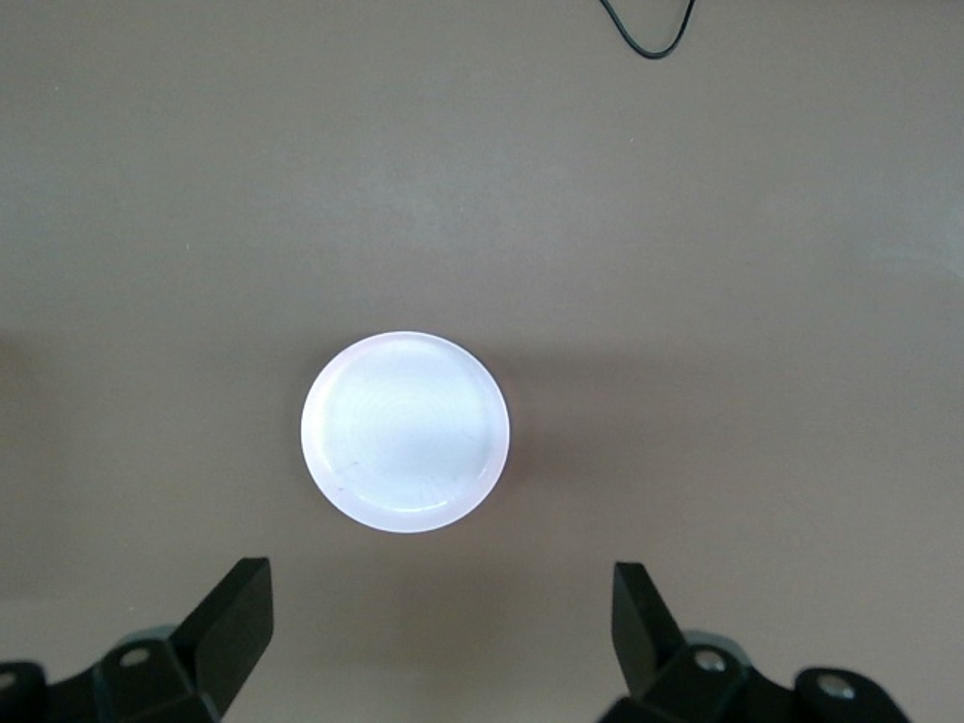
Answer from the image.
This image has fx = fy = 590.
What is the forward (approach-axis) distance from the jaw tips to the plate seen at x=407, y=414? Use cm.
The remaining forward travel before the fingers are even with the plate seen at x=407, y=414 is 36.5cm.
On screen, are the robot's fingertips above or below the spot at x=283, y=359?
The robot's fingertips appear below the spot at x=283, y=359 in the picture.
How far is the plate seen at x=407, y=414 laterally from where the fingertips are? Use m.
The TCP must translate sideways to align with the plate seen at x=407, y=414, by 0.057m left.
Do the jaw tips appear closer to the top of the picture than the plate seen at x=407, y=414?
No.
